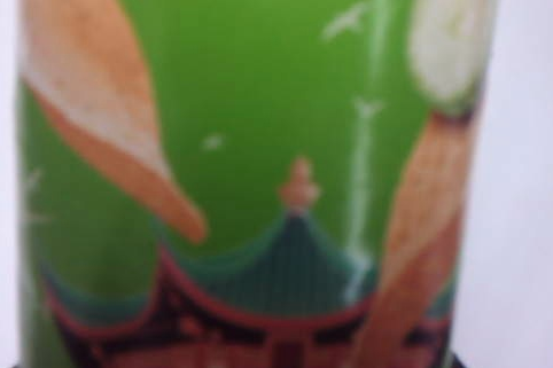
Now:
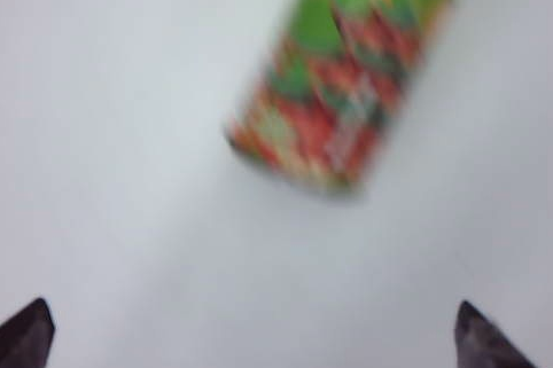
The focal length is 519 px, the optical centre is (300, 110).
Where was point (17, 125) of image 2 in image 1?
out of view
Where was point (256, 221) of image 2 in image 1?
out of view
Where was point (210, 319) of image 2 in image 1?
out of view
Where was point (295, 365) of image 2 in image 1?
out of view
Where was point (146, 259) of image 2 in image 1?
out of view
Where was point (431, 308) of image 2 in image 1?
out of view
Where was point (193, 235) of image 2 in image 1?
out of view
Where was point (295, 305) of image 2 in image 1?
out of view
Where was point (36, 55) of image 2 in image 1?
out of view
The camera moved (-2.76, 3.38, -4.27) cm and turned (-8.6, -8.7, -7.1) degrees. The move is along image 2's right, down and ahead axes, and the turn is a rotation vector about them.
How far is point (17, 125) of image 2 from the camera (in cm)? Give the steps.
Same point in image 1: out of view, so can't triangulate
Depth by eye ≈ 28.8 cm
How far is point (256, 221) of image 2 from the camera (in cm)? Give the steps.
Same point in image 1: out of view, so can't triangulate
Depth by eye ≈ 27.0 cm
